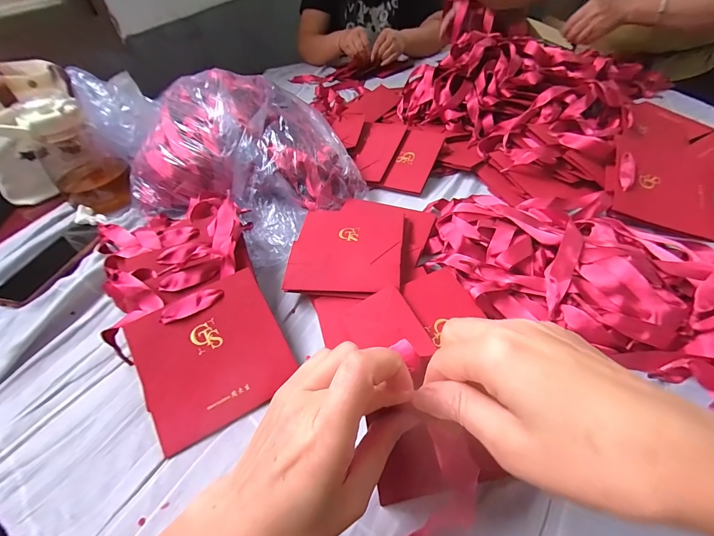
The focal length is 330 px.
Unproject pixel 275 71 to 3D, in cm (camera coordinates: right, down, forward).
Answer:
(-26.8, -64.4, 109.0)

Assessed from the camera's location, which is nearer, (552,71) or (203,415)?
(203,415)

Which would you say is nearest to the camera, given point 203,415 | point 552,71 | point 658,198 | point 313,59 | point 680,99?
point 203,415

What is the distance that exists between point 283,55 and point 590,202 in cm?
193.8

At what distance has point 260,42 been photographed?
1.673 meters

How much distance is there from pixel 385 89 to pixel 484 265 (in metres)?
0.569

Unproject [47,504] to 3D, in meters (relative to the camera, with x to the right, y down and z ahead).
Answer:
(-0.264, 0.202, 0.283)

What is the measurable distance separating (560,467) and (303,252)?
34.2 cm

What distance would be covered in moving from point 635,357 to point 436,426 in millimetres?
254

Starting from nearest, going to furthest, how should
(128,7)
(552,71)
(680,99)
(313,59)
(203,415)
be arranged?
(203,415), (552,71), (680,99), (128,7), (313,59)

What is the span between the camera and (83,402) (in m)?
0.349

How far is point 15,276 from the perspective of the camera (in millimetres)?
478

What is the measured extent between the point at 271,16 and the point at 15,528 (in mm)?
2034

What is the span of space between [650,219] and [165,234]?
2.129 feet

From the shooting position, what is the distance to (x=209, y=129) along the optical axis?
48.1 centimetres

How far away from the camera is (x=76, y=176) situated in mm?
578

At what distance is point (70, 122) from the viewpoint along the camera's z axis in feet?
1.725

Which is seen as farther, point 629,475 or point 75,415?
point 75,415

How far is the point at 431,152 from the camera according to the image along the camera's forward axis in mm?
575

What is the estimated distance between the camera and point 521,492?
0.262 meters

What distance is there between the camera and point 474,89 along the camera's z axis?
2.028 feet

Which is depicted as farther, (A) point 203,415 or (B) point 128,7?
(B) point 128,7

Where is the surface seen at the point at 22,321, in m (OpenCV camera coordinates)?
(-0.420, 0.067, 0.416)
